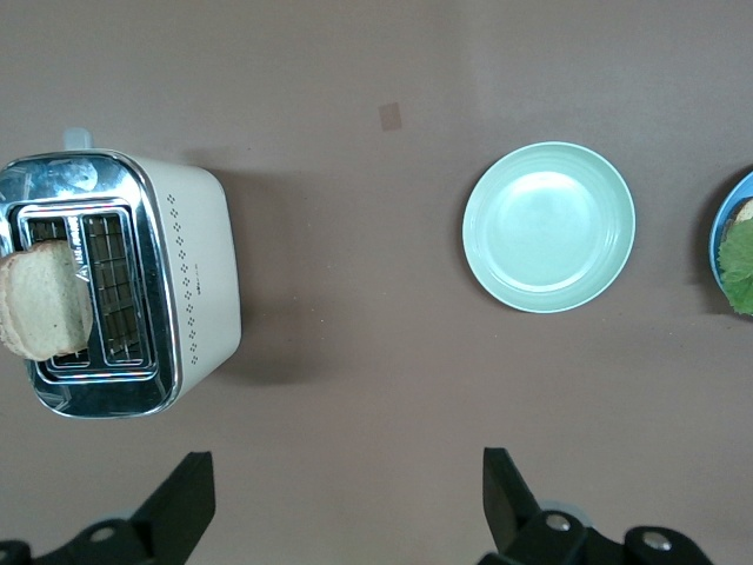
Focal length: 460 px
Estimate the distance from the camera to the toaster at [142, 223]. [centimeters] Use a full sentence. From the lens, the toaster at [142, 223] is about 39.5 cm away.
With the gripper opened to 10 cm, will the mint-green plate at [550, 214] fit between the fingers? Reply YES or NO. NO
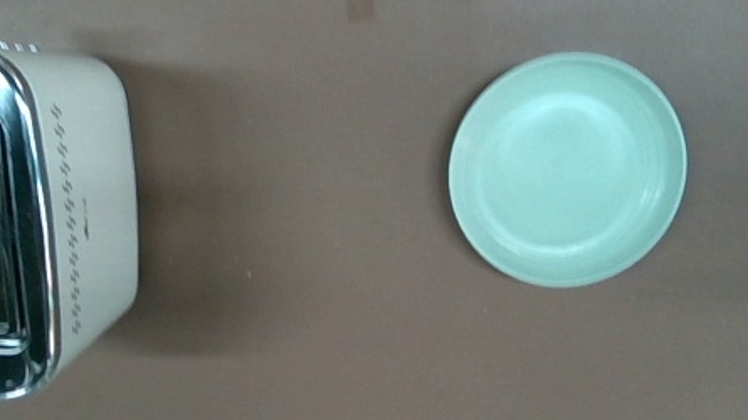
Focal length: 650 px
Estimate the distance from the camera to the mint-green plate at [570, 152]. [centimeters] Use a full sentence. From the lens, the mint-green plate at [570, 152] is about 56.8 cm away.
